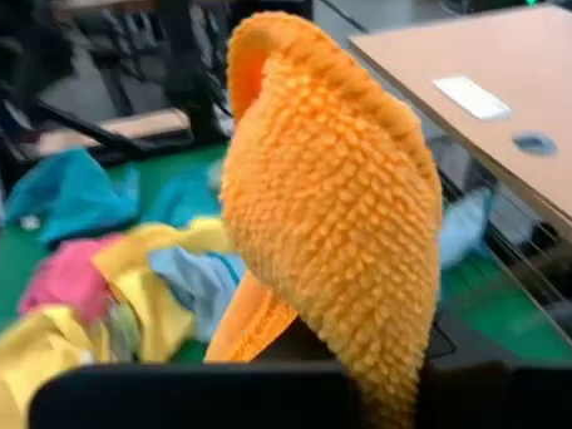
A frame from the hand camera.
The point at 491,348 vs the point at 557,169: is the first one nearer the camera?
Yes.
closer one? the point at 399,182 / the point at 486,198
The point at 399,182.
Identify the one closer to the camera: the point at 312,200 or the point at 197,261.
The point at 312,200.
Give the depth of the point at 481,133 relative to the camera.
76.2 centimeters.
